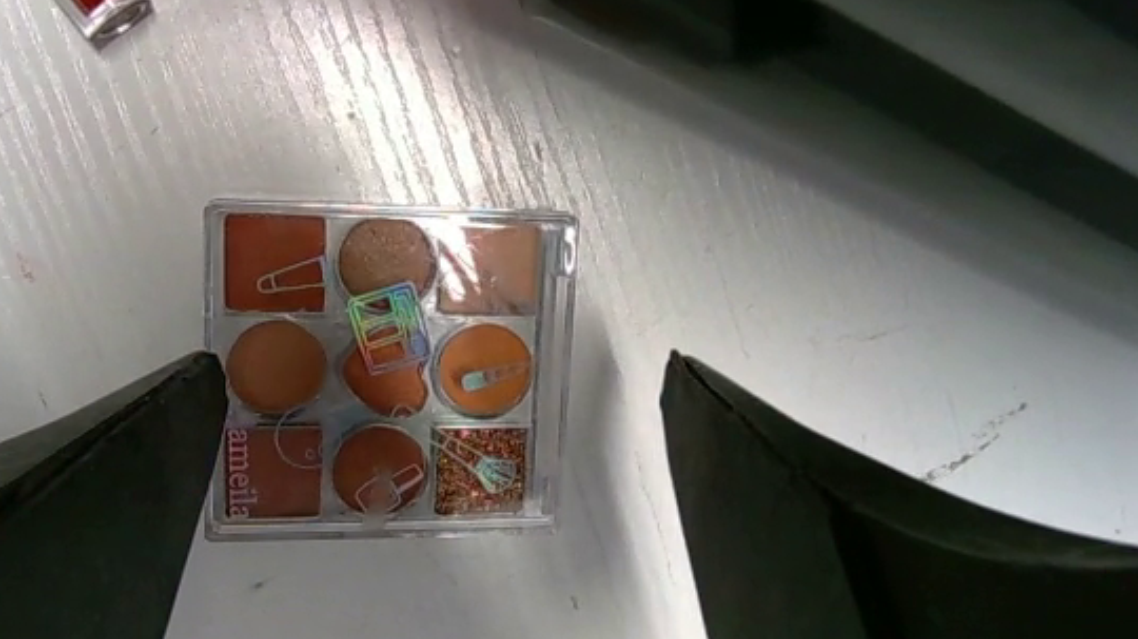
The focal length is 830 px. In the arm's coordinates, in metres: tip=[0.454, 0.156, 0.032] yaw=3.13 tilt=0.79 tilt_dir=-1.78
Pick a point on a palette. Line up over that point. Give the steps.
Palette: at (393, 342)
Spot straight below the gripper: (426, 353)
Error right in the image ≈ -0.007 m
Error up in the image ≈ 0.003 m
Image right, in the arm's axes = (cos(yaw), sin(yaw)) = (cos(3.13), sin(3.13)) = (-1.000, 0.012)
Image up, in the arm's axes = (-sin(yaw), cos(yaw)) = (-0.012, -1.000)
Move = error right × image right + error up × image up = -0.007 × (-1.000, 0.012) + 0.003 × (-0.012, -1.000) = (0.007, -0.003) m
New position = tip + move = (0.454, 0.156) + (0.007, -0.003) = (0.461, 0.153) m
Length of the move = √(0.007² + (-0.003)²) = 0.008 m
Lined up before moving (within 0.02 m)? 0.008 < 0.02, so yes
